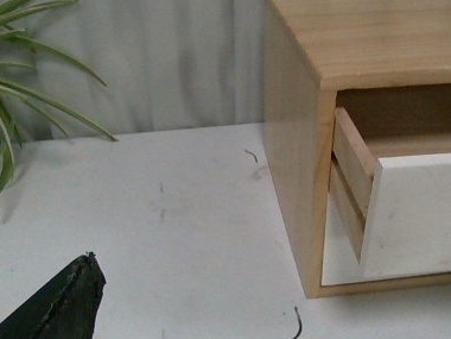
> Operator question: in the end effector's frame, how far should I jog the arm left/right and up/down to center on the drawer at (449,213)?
10.6 centimetres to the right, then 8.7 centimetres down
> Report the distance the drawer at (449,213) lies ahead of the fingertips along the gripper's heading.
12.3 centimetres
